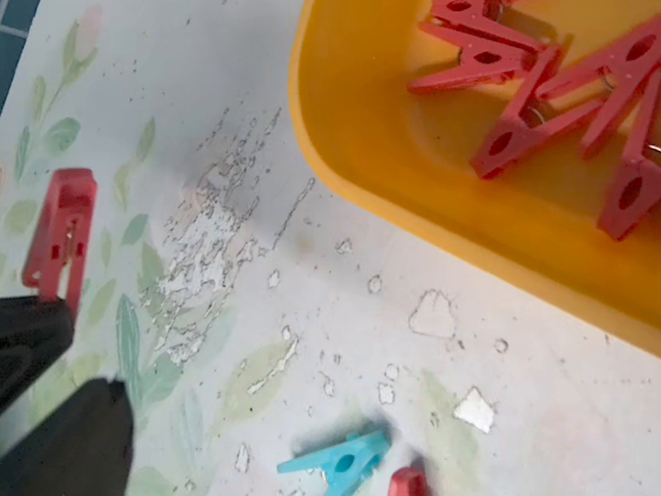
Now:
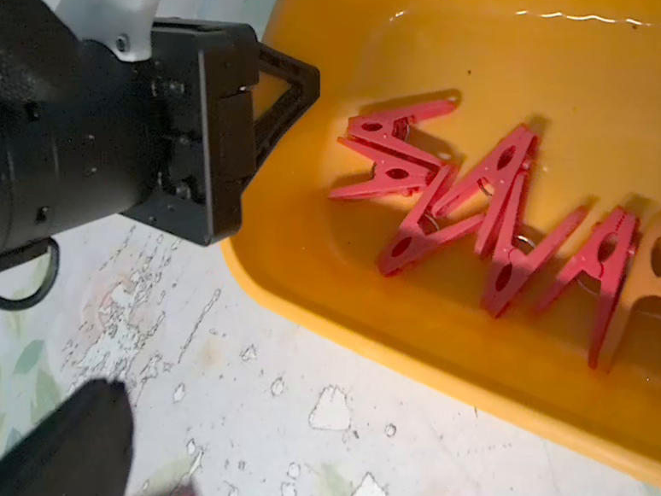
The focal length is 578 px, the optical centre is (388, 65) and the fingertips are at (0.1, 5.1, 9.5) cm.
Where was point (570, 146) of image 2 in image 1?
out of view
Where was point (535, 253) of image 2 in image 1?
out of view
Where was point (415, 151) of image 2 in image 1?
[510, 33]
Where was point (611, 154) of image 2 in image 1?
out of view
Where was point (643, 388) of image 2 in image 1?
out of view
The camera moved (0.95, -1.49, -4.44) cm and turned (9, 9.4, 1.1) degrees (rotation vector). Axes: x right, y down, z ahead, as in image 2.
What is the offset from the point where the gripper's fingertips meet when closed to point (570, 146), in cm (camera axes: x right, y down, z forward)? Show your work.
In image 1: out of view, so can't triangulate
Depth by eye ≈ 25.5 cm
Right of the camera ≈ 8.0 cm
Down from the camera ≈ 3.3 cm
From the fingertips = (right, down, depth) − fingertips = (8.0, 3.3, 25.5) − (0.1, 5.1, 9.5) = (7.9, -1.8, 16.0) cm
Between the fingers? no
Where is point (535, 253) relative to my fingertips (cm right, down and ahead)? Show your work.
In image 1: out of view, so can't triangulate
Depth by eye ≈ 24.2 cm
Right of the camera ≈ 6.1 cm
Down from the camera ≈ 7.3 cm
From the fingertips = (right, down, depth) − fingertips = (6.1, 7.3, 24.2) − (0.1, 5.1, 9.5) = (6.0, 2.2, 14.7) cm
Between the fingers? no
